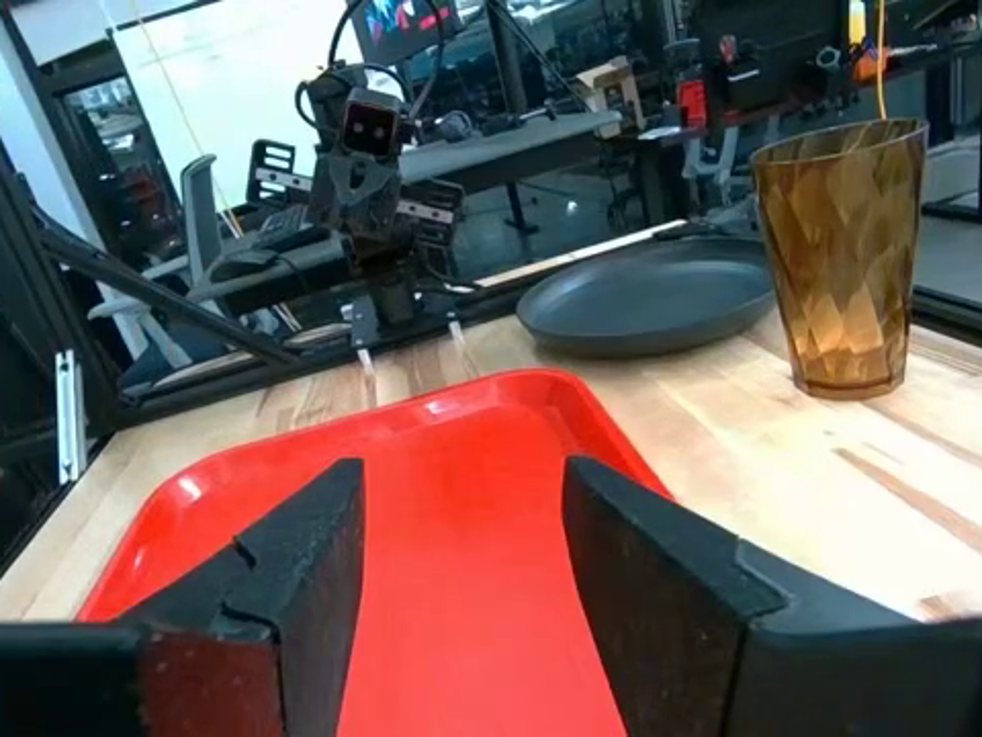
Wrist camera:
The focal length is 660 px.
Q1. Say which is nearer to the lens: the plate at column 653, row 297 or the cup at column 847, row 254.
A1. cup

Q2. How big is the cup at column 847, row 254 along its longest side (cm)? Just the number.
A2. 17.4

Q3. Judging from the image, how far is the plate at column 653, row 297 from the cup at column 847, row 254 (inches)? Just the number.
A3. 11.7

